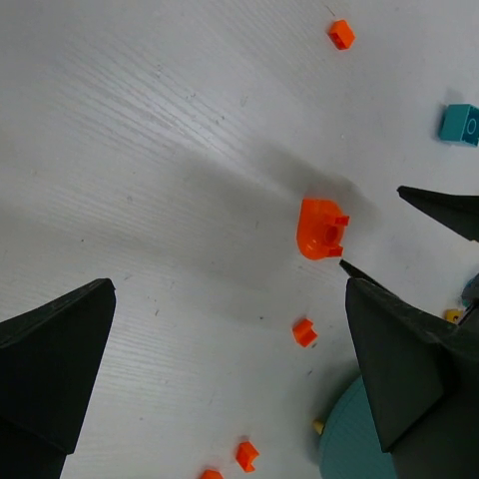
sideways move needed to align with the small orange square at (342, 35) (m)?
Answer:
right by 0.073 meters
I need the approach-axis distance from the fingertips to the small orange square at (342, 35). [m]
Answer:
~0.188 meters
